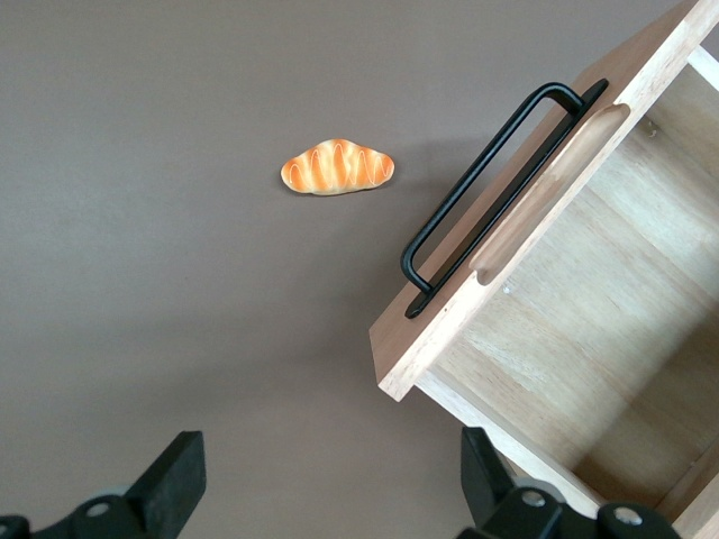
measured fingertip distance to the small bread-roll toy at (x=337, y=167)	394mm
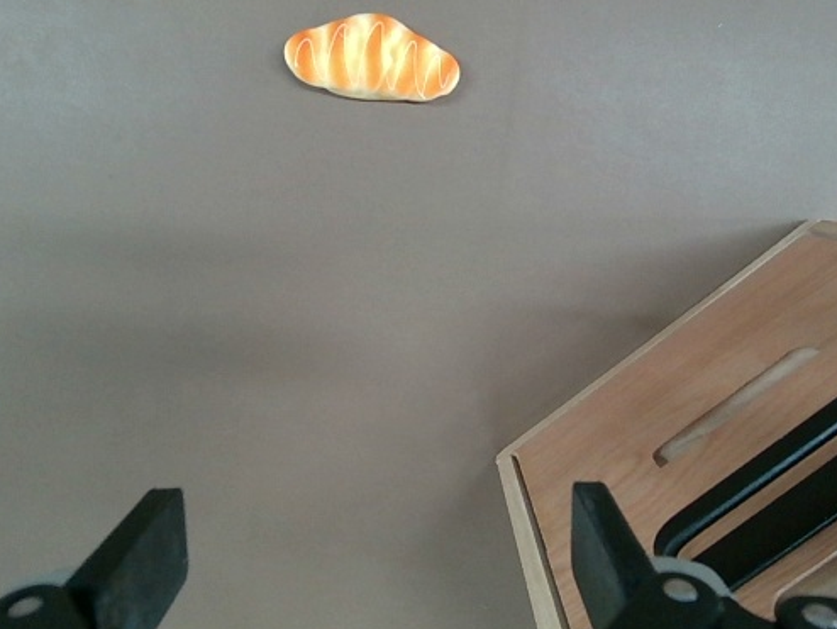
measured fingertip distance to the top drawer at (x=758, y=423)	298mm
